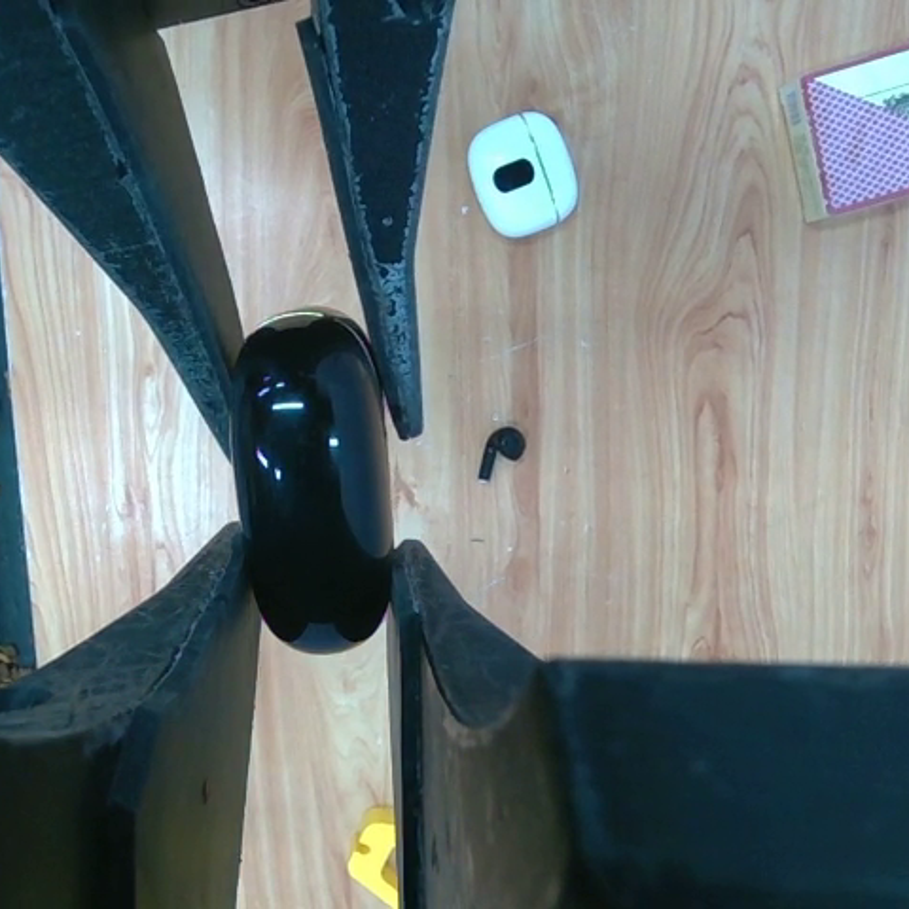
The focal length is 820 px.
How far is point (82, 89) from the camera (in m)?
0.090
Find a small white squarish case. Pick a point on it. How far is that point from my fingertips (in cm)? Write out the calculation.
Where the fingertips would meet: pixel (324, 548), depth ≈ 14.9 cm
Small white squarish case: pixel (517, 160), depth ≈ 37.4 cm
Ahead = object depth - fingertip depth = 37.4 - 14.9 = 22.5 cm
Right of the fingertips ≈ 8.0 cm
Down from the fingertips ≈ -15.2 cm
Straight-line distance = √(ahead² + right² + down²) = √(22.5² + 8.0² + (-15.2)²) = 28.3 cm
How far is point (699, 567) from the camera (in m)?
0.422
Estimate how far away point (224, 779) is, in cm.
11.0
